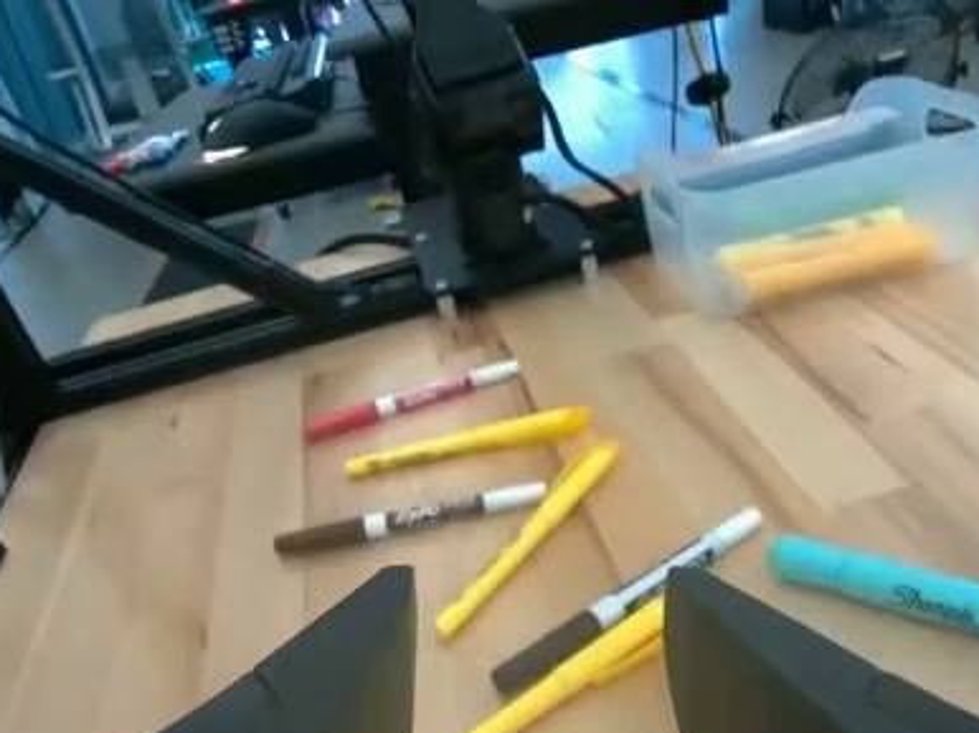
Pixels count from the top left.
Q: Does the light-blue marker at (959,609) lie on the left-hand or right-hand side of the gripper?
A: right
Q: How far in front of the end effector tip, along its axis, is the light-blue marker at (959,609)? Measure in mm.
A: 153
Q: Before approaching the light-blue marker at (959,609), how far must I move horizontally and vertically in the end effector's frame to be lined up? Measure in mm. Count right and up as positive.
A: [161, -94]
